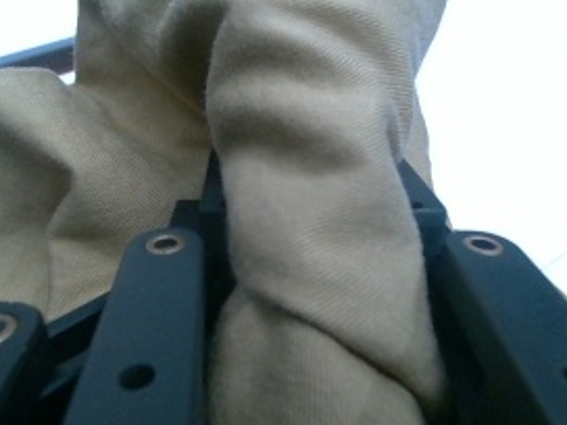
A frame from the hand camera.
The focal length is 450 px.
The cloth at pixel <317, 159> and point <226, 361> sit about 35 mm from each other.
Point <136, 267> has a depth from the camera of 71 mm.
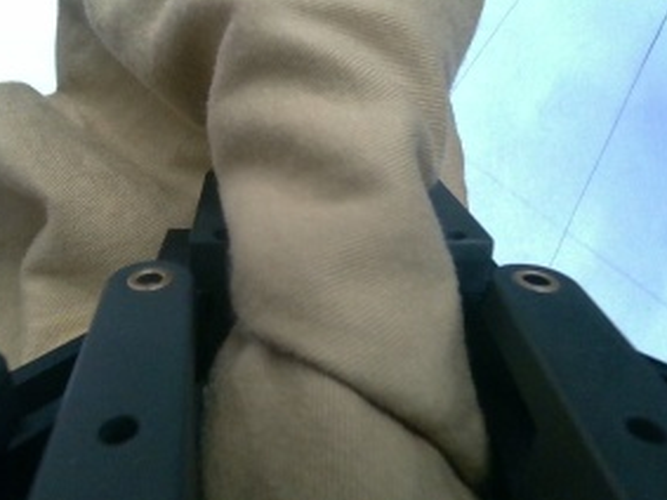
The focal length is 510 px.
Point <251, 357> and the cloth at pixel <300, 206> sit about 22 mm from each other.
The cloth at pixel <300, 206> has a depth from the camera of 74 mm.
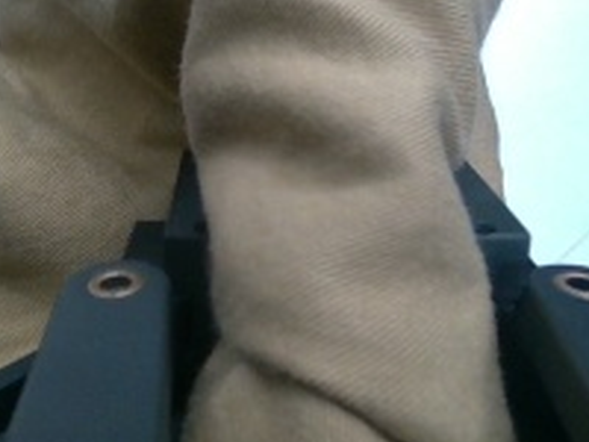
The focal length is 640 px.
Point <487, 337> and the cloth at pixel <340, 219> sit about 22 mm from each other.
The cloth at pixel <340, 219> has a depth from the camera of 72 mm.
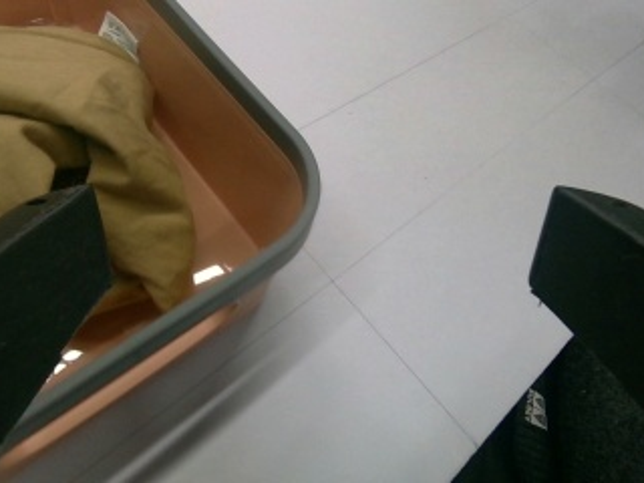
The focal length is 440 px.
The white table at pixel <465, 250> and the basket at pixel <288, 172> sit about 141 mm from each other.
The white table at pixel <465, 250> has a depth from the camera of 270 mm.
